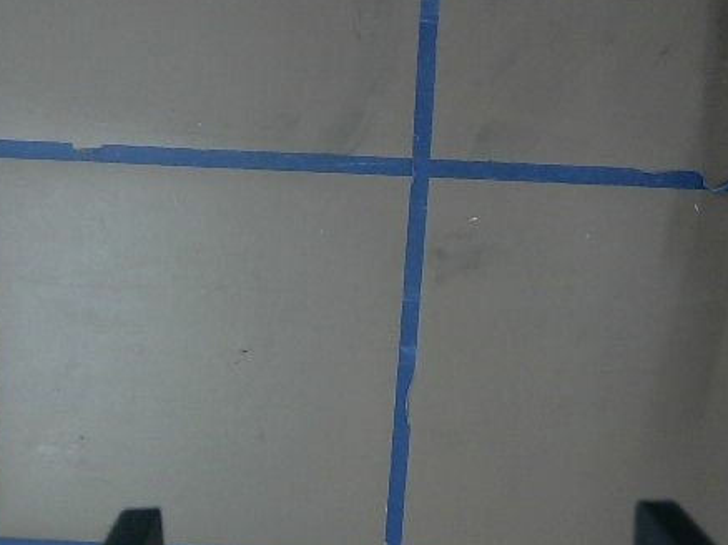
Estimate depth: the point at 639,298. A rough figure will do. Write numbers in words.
four hundred thirty-six millimetres
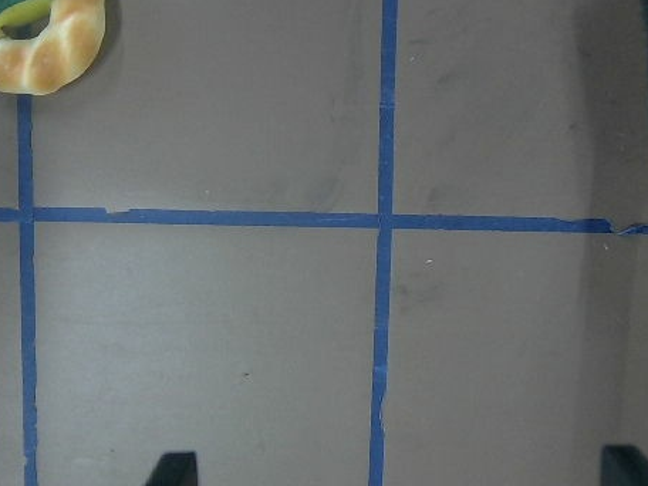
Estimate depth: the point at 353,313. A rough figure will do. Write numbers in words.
four hundred fifty-eight millimetres
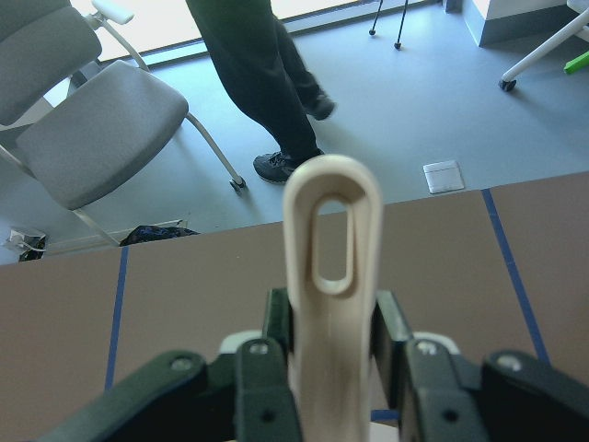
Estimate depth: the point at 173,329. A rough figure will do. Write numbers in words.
five hundred sixteen millimetres
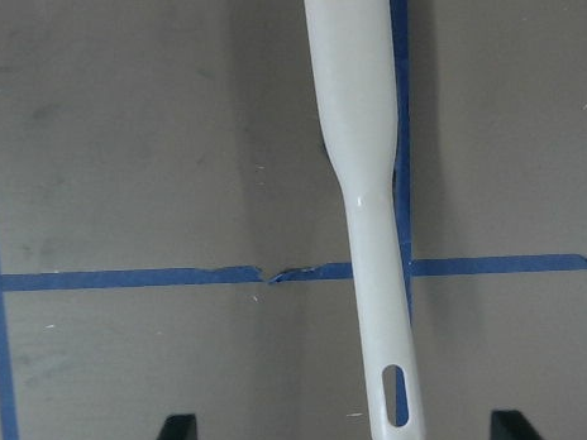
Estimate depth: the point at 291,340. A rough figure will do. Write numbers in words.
three hundred forty-nine millimetres
